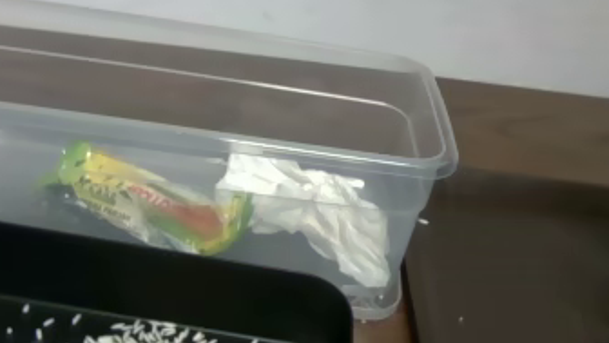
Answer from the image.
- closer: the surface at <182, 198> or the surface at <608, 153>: surface at <182, 198>
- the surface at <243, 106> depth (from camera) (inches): 16
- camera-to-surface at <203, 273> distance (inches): 11
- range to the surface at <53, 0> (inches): 23
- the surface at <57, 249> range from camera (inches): 11
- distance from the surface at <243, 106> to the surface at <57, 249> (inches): 6
